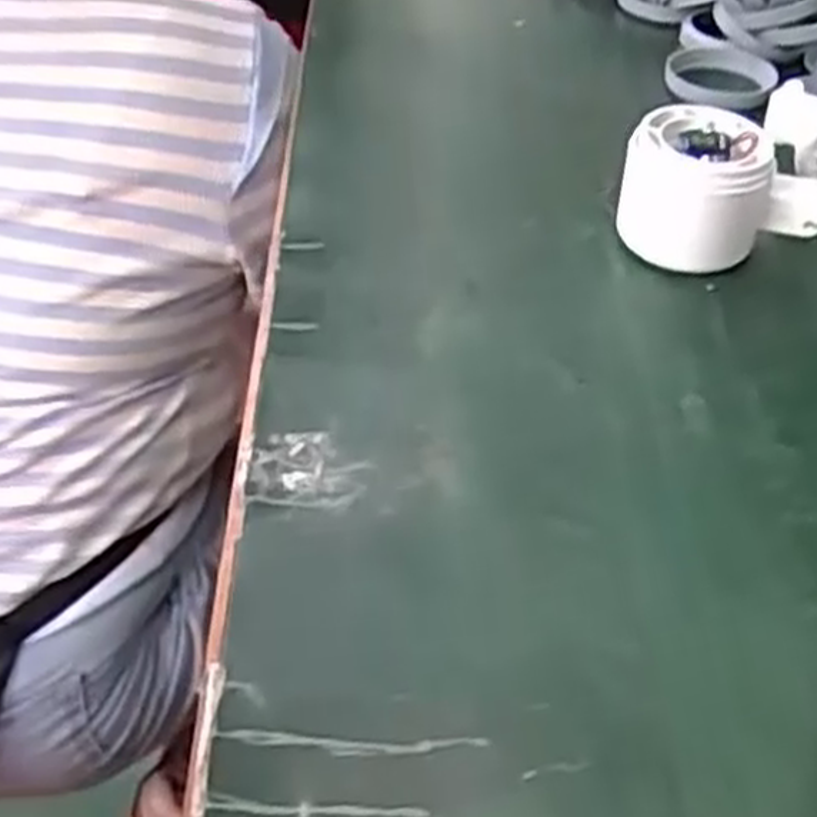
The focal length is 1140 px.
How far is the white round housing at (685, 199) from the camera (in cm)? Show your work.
Opposite edges: (695, 104), (695, 274)
Real size ≈ 7.3 cm
Apparent size = 274 - 104 = 170 px
Depth = focal length * real size / apparent size = 1140 * 7.3 / 170 = 49.0 cm
